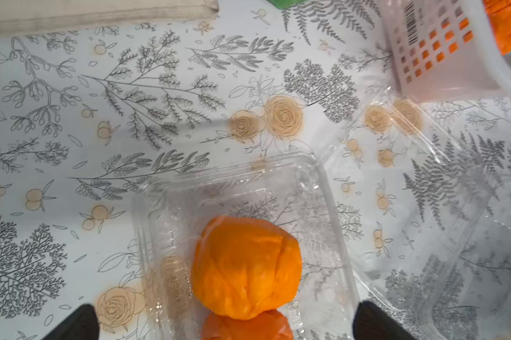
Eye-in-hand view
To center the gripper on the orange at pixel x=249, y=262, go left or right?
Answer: Right
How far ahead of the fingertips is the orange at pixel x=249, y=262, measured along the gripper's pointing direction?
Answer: 60 millimeters
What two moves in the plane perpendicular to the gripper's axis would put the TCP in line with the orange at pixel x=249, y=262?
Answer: Right 16 millimeters / down 38 millimeters
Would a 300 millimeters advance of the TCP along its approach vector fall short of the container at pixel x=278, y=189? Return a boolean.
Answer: False
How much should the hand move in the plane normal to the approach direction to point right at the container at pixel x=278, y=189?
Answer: Right 50 millimeters / down 40 millimeters
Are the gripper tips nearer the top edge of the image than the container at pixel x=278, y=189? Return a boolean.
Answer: False
